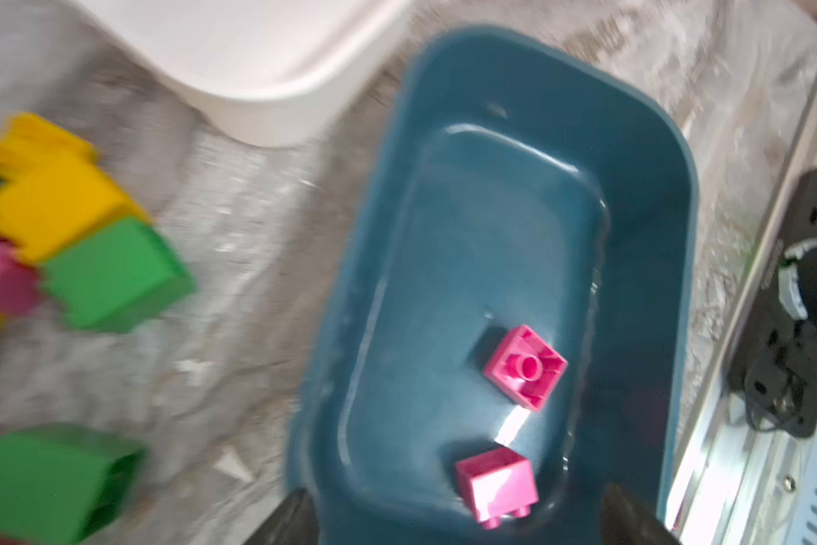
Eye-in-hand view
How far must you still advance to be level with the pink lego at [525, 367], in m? approximately 0.115 m
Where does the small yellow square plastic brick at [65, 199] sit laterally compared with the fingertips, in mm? 167 mm to the left
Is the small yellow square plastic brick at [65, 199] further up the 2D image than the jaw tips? yes
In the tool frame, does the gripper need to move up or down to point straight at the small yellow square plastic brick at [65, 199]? up
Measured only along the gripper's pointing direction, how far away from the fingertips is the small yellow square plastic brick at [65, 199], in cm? approximately 10.8 cm
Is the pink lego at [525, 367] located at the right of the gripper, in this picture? yes
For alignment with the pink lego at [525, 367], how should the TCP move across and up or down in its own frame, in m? 0.040 m to the right, 0.050 m down
